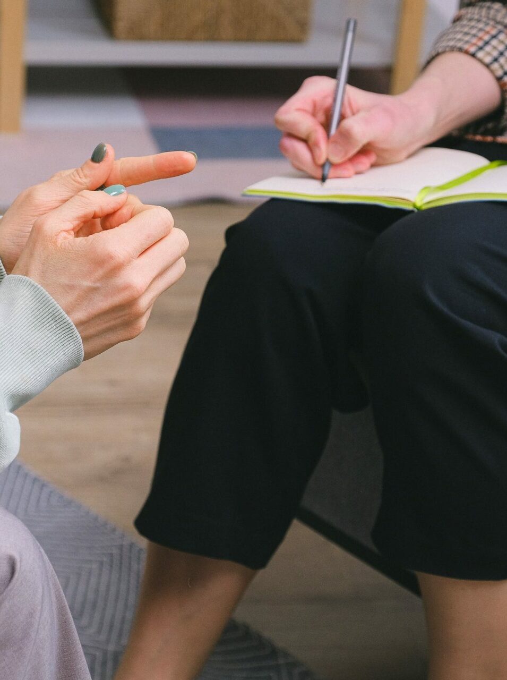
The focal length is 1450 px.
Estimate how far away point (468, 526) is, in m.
0.978
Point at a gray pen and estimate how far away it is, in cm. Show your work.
Position in the image: (341, 84)
Opposite edges: (323, 184), (351, 19)
Size in pixels = √((351 − 323)² + (184 − 19)²) = 167 px
Physical size ≈ 13.5 cm
Depth = focal length × physical size ÷ size in pixels = 1450 × 13.5 ÷ 167 = 117.2 cm
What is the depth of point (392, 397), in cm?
100.4
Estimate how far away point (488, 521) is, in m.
0.974
